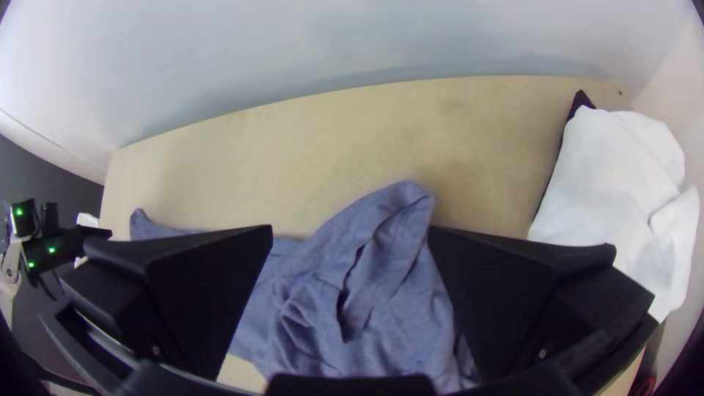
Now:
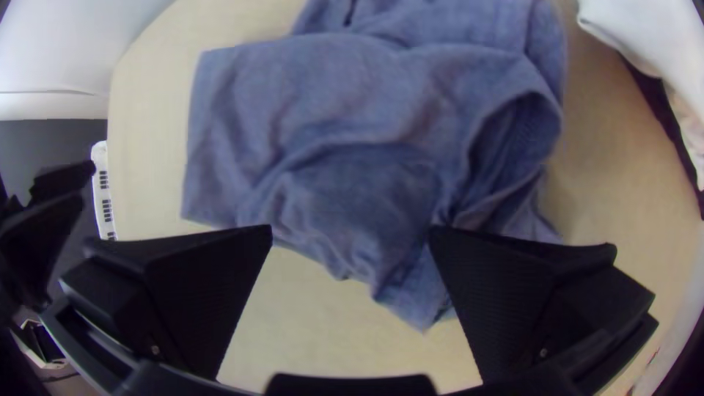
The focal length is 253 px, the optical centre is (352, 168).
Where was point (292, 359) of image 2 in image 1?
out of view
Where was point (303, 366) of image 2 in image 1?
out of view
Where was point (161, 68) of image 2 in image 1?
[166, 197]
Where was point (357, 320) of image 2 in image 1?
out of view
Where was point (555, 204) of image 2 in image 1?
hidden
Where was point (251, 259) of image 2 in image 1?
on the gripper
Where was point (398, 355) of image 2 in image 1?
out of view
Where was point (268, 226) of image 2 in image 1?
on the gripper
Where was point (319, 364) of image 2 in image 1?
out of view
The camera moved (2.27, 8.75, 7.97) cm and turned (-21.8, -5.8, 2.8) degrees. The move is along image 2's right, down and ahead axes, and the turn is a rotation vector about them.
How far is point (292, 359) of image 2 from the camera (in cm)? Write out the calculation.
Match in image 1: out of view, so can't triangulate
Estimated depth ≈ 23.1 cm
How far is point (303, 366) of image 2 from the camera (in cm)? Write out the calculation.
Match in image 1: out of view, so can't triangulate
Estimated depth ≈ 22.7 cm
